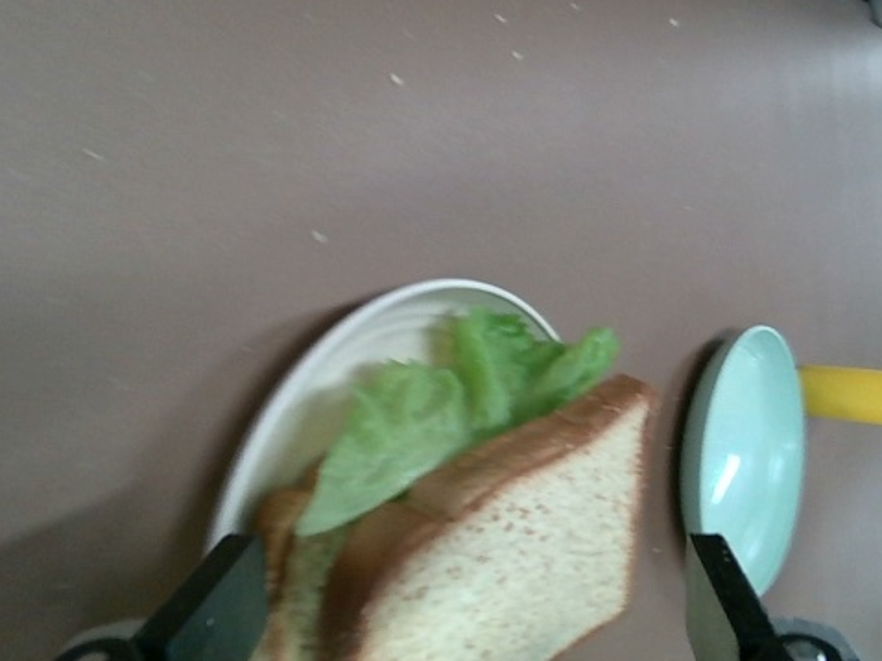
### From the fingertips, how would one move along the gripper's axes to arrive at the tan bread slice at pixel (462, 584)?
0.8 centimetres left; 3.4 centimetres down; 4.7 centimetres forward

